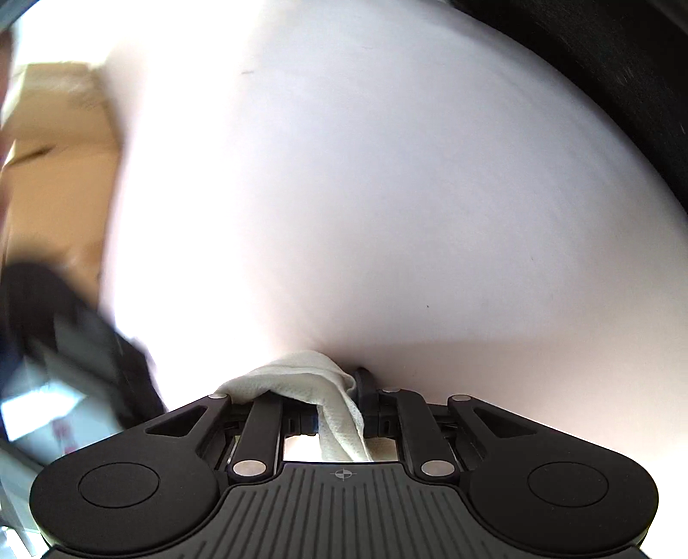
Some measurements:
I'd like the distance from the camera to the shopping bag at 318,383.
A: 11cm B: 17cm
A
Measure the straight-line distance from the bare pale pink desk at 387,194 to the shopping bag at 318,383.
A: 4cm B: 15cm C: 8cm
C
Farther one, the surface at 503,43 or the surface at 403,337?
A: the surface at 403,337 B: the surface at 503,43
A
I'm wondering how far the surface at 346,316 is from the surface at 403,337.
3cm
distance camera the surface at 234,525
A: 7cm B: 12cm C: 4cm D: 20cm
C
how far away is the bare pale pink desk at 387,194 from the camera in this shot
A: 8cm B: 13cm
B
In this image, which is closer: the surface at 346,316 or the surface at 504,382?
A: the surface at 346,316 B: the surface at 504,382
B
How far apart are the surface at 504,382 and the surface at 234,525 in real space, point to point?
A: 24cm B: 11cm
B
